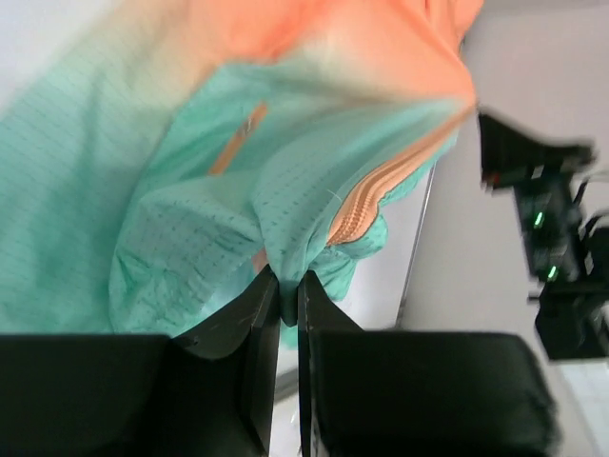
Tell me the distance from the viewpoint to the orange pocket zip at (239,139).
35 cm
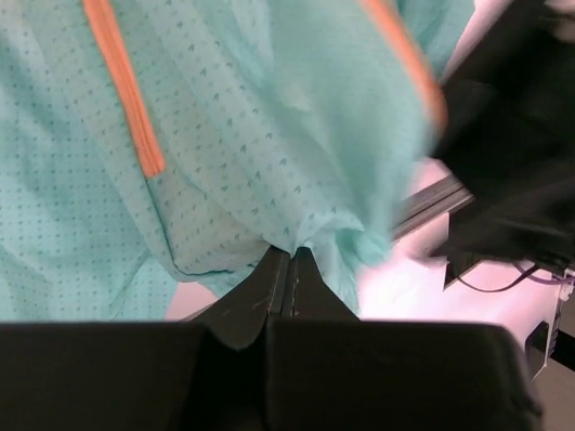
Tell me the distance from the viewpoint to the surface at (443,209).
52 cm
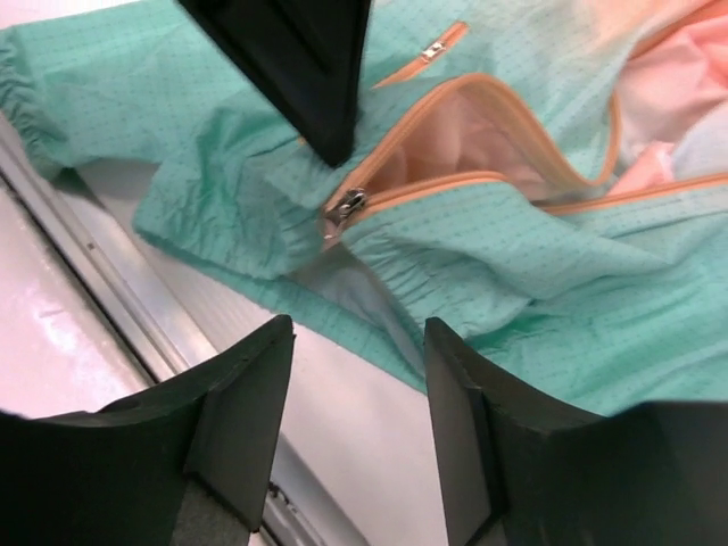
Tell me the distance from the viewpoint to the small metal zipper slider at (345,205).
19 cm
